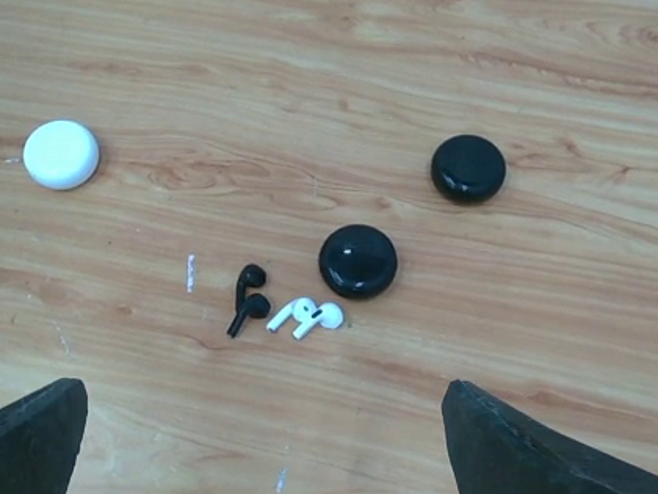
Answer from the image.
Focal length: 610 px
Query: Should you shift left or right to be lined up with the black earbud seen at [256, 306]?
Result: Left, judging by the image.
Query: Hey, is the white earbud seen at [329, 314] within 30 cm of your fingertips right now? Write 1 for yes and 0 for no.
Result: 1
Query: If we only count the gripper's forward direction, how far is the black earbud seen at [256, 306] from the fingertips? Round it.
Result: 17 cm.
